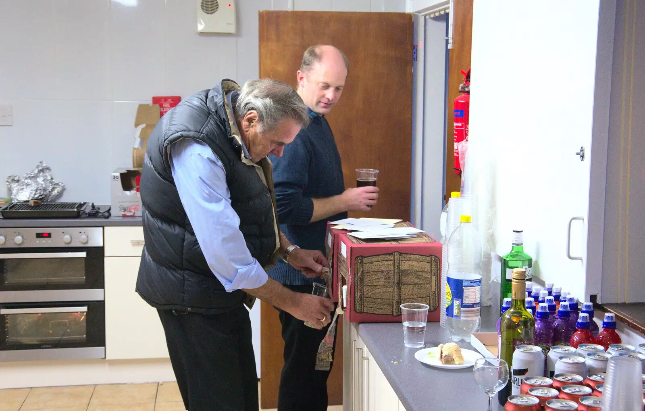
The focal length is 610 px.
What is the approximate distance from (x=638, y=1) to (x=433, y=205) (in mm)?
2083

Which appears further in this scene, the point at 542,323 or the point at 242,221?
the point at 242,221

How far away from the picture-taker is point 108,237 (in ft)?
10.6

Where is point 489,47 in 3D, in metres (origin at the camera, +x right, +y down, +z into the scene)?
(0.52, -0.49, 1.91)

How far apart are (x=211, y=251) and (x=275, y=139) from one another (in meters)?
0.36

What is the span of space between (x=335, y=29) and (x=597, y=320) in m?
2.12

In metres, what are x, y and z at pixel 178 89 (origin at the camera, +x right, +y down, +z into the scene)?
(-0.86, -0.70, 3.68)

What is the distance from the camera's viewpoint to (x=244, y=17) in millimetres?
3658

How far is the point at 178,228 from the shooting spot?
1.69 meters

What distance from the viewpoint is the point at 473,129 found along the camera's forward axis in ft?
6.66

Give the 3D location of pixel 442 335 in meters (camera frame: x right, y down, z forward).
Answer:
(0.31, 0.34, 1.60)

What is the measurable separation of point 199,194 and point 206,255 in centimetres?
17

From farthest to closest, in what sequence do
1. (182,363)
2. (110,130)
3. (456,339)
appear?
1. (110,130)
2. (182,363)
3. (456,339)

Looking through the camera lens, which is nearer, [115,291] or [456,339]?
[456,339]

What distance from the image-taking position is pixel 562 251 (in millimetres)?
1439

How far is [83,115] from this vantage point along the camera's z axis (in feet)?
11.9

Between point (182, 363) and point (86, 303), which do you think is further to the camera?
point (86, 303)

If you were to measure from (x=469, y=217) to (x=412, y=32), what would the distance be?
1.83m

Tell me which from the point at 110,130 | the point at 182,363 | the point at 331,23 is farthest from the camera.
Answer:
the point at 110,130

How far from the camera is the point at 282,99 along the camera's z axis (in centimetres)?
166

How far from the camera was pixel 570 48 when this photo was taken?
1.40 m

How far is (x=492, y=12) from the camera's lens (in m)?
1.87

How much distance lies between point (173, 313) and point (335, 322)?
49 centimetres
